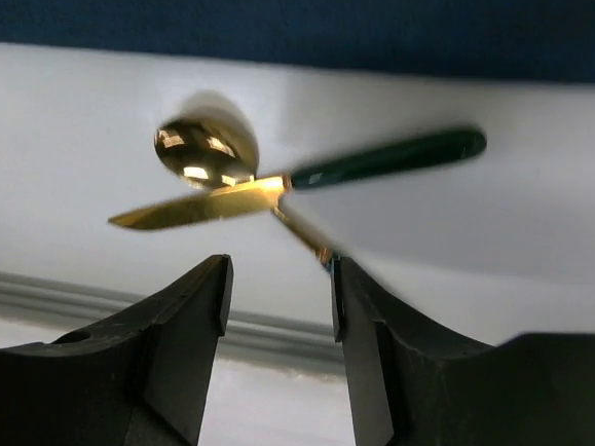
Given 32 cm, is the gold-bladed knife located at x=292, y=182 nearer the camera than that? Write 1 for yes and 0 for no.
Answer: 1
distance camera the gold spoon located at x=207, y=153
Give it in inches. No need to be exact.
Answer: 7 in.
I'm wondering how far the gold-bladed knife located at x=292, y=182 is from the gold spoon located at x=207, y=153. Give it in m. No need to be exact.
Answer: 0.04 m.
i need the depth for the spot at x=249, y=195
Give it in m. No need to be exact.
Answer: 0.20 m.
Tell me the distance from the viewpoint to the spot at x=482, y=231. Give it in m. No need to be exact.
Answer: 0.19 m.
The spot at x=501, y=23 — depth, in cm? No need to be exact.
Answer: 13 cm.
